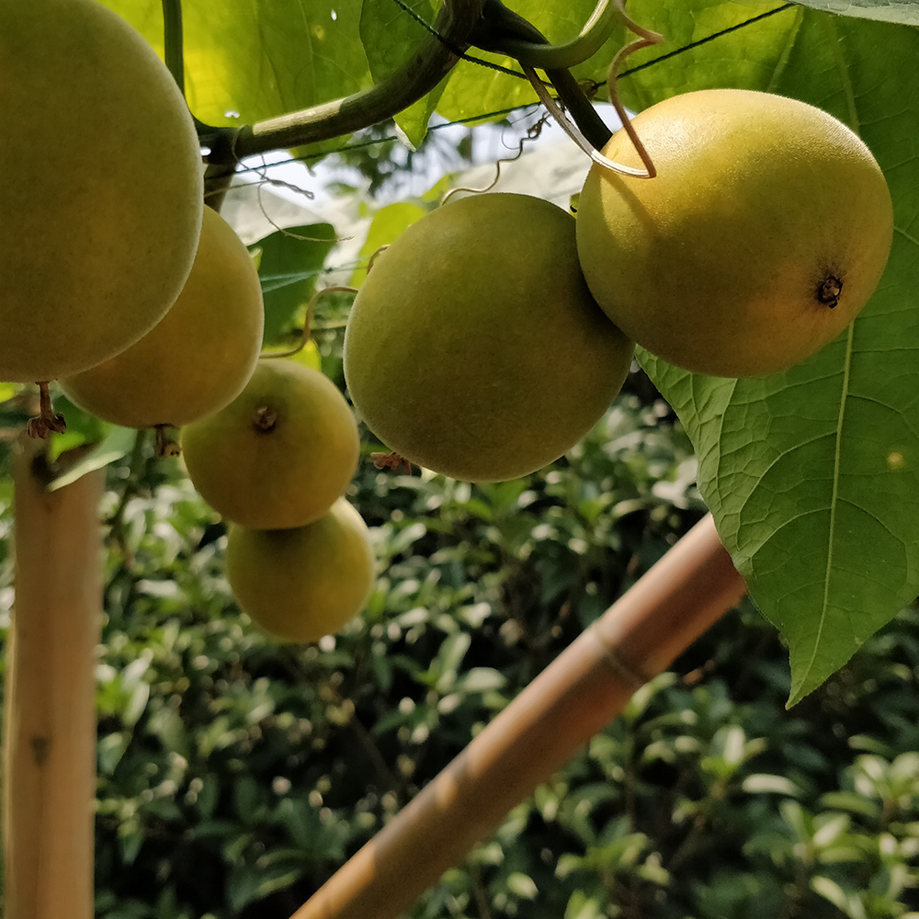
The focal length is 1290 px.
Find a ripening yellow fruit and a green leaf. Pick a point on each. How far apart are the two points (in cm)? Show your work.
Ripening yellow fruit: at (737, 232), depth ≈ 36.0 cm
Green leaf: at (291, 274), depth ≈ 63.0 cm
Offset in the image plane ≈ 16.1 cm
Depth offset = 63.0 − 36.0 = 27.0 cm
Straight-line distance = √(offset in the image plane² + depth offset²) = √(16.1² + 27.0²) = 31.4 cm
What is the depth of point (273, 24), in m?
0.51
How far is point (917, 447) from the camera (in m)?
0.42
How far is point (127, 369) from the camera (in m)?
0.44
